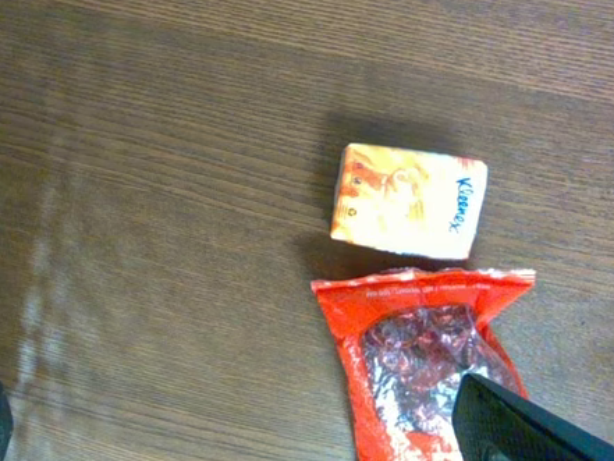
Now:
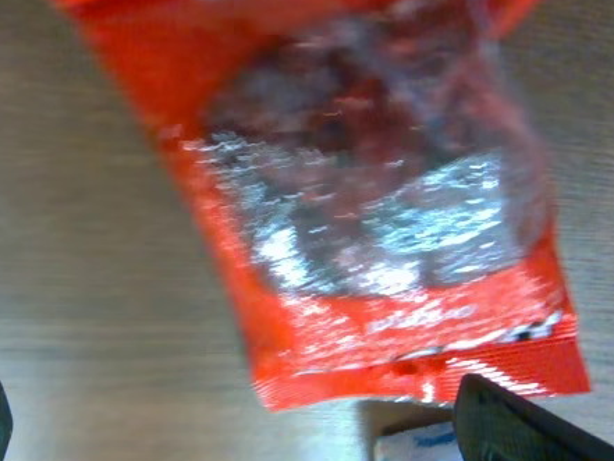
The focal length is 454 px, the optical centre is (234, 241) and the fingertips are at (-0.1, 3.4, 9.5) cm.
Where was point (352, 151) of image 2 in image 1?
[423, 359]
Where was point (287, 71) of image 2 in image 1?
[397, 324]
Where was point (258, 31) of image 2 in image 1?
[387, 308]
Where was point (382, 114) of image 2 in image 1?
[435, 346]
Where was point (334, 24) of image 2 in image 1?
[417, 310]
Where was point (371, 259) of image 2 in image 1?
[432, 413]
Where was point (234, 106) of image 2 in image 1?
[375, 334]
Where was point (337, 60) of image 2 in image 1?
[417, 323]
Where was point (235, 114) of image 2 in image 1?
[376, 337]
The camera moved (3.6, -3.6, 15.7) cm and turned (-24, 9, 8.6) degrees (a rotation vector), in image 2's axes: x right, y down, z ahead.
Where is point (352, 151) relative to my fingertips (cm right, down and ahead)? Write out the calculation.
Match in image 1: (423, 359)
Lens distortion: small
Without the rotation = (423, 359) rotated by (24, -9, -8.6) degrees = (343, 142)
Disparity in x = 343 - 352 = -9 px, too small to triangulate
Depth ≈ 10.2 cm
Right of the camera = (x - centre x) × depth / focal length = (352 - 234) × 10.2 / 454 = 2.7 cm
Down from the camera = (y - centre y) × depth / focal length = (151 - 241) × 10.2 / 454 = -2.0 cm
Offset = (right, down, depth) - fingertips = (2.7, -2.0, 10.2) - (-0.1, 3.4, 9.5) = (2.8, -5.4, 0.7) cm
Between the fingers? no
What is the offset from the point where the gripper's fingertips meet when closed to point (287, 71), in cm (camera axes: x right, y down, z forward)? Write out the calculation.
Match in image 1: (397, 324)
Lens distortion: small
Without the rotation = (397, 324) rotated by (24, -9, -8.6) degrees = (318, 112)
Disparity in y = 112 - 71 = 41 px
Pixels from centre = 112 - 241 = -129 px
Depth = (focal length × move down - pixels from centre × move ahead) / disparity = (454 × (-3.6) - (-129) × 15.7) / 41 = (-1634.4 - (-2025.3)) / 41 = 390.9 / 41 = 9.5 cm
Right of the camera = (x - centre x) × depth / focal length = (287 - 234) × 9.5 / 454 = 1.1 cm
Down from the camera = (y - centre y) × depth / focal length = (71 - 241) × 9.5 / 454 = -3.6 cm
Offset = (right, down, depth) - fingertips = (1.1, -3.6, 9.5) - (-0.1, 3.4, 9.5) = (1.2, -7.0, 0.0) cm
Between the fingers? no
